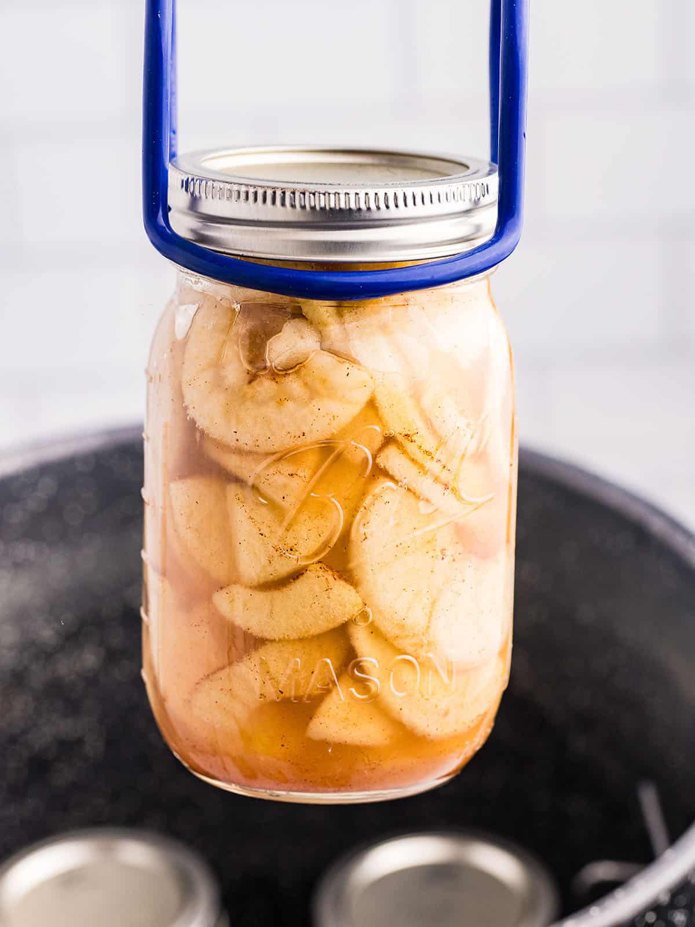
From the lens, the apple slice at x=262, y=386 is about 0.36 m away.
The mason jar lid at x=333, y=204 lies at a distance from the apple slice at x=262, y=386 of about 0.04 m.
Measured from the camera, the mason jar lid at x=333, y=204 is 0.35 m away.
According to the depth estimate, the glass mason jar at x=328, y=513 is 0.36 m from the camera.
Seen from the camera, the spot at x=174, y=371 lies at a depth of 0.38 m.
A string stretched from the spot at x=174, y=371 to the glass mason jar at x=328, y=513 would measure 0.05 m.
